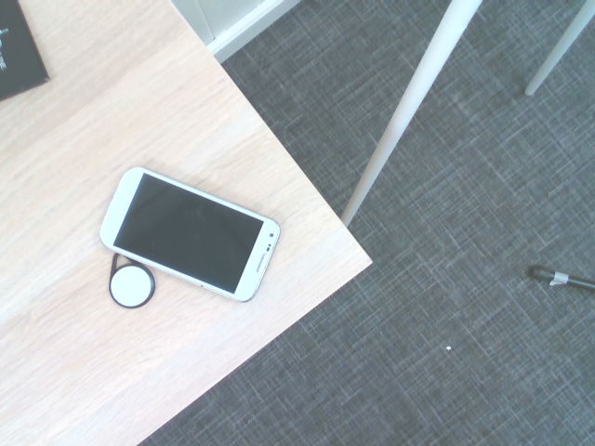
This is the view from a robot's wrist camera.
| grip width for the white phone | 6.7 centimetres |
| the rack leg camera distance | 56.5 centimetres |
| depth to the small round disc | 44.2 centimetres |
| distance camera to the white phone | 44.2 centimetres |
